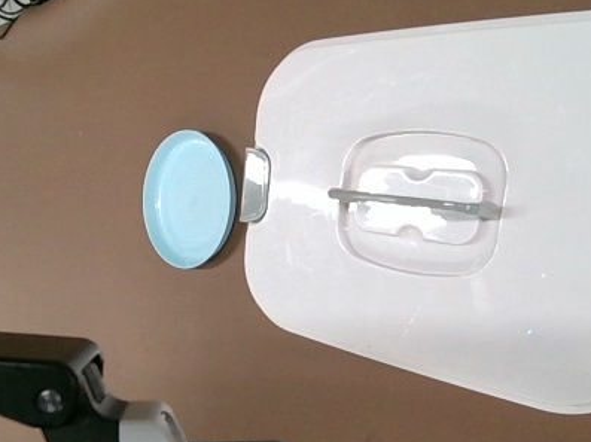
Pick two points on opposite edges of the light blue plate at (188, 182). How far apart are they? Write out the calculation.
True size ≈ 17.9 cm
Opposite edges: (189, 130), (189, 268)
Apparent size = 268 − 130 = 138 px
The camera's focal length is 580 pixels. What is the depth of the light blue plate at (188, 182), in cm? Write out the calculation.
Distance from the camera = focal length × true size ÷ apparent size = 580 × 17.9 ÷ 138 = 75.2 cm
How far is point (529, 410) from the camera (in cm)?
50.4
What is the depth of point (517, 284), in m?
0.355
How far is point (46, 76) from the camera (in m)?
1.011
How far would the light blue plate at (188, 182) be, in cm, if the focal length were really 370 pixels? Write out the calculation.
Distance from the camera = focal length × true size ÷ apparent size = 370 × 17.9 ÷ 138 = 48.0 cm
